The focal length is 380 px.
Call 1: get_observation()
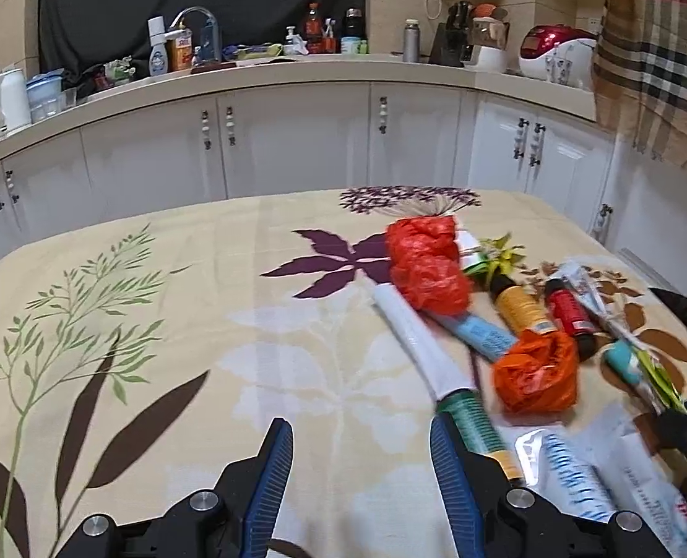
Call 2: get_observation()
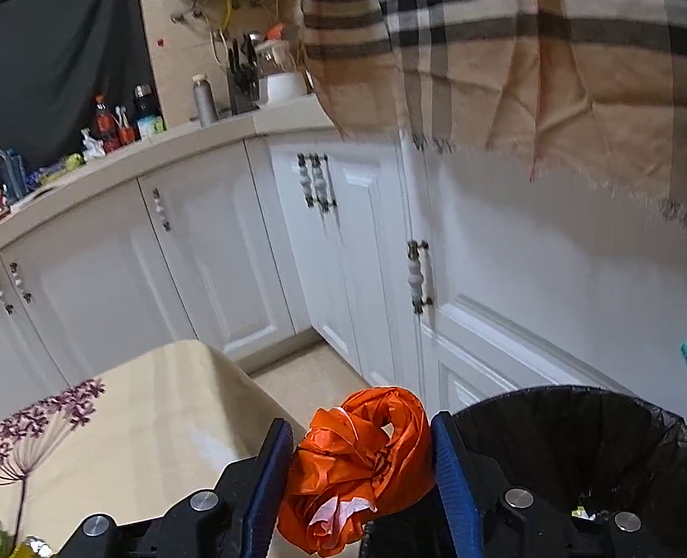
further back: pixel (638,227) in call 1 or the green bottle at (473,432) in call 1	pixel (638,227) in call 1
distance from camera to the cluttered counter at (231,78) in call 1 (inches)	36.5
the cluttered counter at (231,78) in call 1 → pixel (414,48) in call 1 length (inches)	33.8
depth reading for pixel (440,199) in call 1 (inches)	17.0
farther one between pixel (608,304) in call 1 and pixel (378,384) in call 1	pixel (608,304) in call 1
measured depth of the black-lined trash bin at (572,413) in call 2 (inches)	10.5
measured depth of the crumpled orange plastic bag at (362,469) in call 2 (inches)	3.8
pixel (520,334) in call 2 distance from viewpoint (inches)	16.7
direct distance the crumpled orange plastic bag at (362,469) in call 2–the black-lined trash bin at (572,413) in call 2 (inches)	10.4
